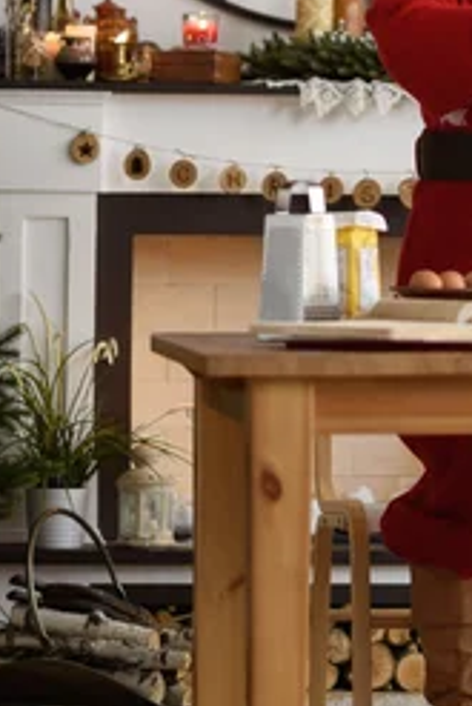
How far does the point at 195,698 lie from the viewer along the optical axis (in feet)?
11.8

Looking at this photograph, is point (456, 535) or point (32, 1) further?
point (32, 1)

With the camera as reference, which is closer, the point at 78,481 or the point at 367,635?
the point at 367,635

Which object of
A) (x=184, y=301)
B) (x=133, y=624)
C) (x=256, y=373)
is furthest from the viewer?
(x=184, y=301)

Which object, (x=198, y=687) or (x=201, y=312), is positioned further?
(x=201, y=312)

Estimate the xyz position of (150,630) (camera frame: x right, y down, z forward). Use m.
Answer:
(-0.15, 0.50, 4.64)

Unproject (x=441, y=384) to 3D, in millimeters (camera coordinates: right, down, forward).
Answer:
(245, 38, 3029)

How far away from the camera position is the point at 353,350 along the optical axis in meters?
3.07

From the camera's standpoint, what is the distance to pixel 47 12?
17.5 ft

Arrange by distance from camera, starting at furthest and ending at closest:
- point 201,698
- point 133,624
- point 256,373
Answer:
point 133,624, point 201,698, point 256,373

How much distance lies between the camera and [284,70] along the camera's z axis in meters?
5.33

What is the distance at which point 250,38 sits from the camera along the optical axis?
553 cm

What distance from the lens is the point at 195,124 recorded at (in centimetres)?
533

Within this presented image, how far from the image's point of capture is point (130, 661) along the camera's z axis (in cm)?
458

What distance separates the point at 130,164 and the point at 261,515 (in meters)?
2.36

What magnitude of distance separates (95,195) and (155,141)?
0.17 metres

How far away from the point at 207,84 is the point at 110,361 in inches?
24.0

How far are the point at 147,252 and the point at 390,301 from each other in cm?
249

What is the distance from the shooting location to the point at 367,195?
534 cm

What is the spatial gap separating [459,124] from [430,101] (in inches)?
4.5

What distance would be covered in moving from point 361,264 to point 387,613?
3.29 ft

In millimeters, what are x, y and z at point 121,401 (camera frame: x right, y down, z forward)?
(-239, 101, 5350)

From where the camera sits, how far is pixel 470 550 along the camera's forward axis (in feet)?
12.1
